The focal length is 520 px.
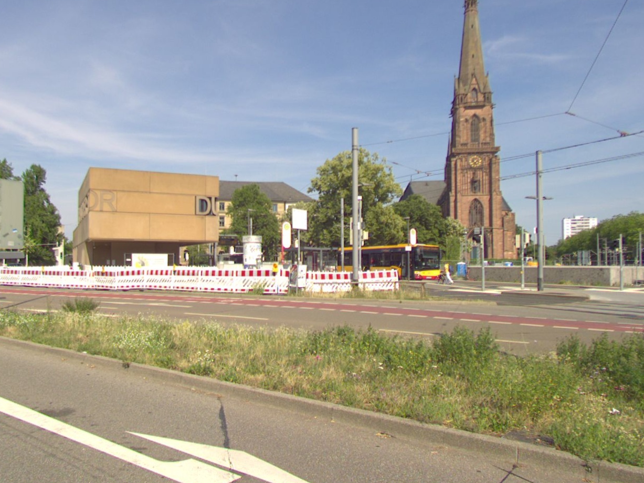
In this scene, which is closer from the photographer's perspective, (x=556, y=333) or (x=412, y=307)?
(x=556, y=333)

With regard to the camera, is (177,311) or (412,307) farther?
(412,307)

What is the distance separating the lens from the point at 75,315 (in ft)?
36.7

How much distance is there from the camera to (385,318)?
1416 cm

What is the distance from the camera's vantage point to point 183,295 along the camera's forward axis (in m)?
23.0

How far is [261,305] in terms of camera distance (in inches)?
694

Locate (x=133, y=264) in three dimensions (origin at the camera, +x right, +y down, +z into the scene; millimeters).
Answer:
(-13184, 1554, 35221)

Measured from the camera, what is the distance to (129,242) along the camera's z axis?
34.4 meters

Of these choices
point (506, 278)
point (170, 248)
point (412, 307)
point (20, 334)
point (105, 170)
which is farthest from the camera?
point (506, 278)

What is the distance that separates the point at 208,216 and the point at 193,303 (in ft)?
64.2

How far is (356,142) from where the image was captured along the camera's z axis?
76.3 feet

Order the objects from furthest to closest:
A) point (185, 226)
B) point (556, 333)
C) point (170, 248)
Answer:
point (170, 248)
point (185, 226)
point (556, 333)

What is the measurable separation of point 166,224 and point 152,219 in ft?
3.37

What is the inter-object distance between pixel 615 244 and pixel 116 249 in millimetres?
33558

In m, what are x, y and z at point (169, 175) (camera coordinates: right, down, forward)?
(-10.82, -4.55, 35.95)

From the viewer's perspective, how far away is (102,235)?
3352cm

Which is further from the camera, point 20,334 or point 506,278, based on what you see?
point 506,278

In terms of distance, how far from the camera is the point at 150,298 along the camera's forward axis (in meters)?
21.2

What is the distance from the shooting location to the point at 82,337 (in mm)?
8849

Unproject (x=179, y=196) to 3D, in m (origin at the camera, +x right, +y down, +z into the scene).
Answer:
(-10.17, -3.10, 36.22)

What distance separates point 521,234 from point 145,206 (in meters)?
23.8

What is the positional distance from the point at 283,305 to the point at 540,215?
1715 centimetres

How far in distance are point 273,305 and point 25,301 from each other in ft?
35.1
